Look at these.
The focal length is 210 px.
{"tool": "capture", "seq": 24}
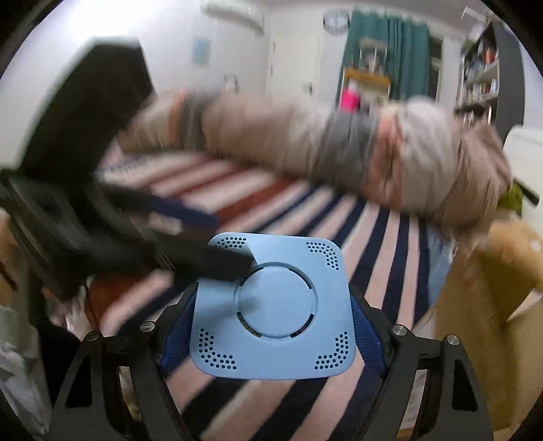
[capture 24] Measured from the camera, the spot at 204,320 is 8 centimeters away.
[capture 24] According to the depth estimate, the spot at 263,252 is 10 centimeters from the camera.
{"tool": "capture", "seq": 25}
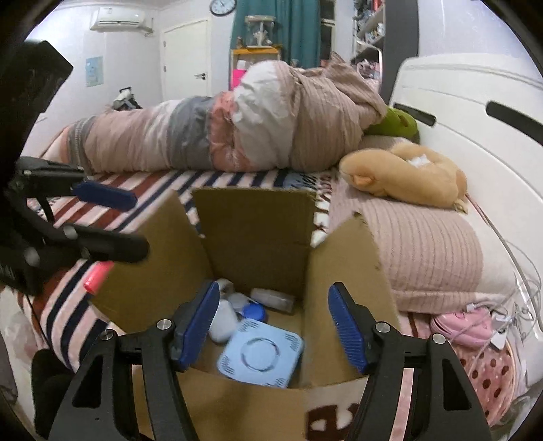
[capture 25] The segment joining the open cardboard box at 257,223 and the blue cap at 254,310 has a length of 12 centimeters.
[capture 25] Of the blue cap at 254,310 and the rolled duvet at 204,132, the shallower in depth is the blue cap.
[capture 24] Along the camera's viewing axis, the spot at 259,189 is 54 centimeters out.
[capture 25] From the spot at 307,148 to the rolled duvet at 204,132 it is 31 centimeters.
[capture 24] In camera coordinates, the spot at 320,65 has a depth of 229 centimeters.
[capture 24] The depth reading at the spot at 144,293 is 25 centimeters.
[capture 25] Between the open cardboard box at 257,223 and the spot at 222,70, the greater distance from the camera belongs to the spot at 222,70.
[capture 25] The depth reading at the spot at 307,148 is 55 centimeters.
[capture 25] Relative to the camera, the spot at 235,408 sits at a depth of 10 centimeters.
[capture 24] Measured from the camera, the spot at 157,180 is 54 centimeters away.
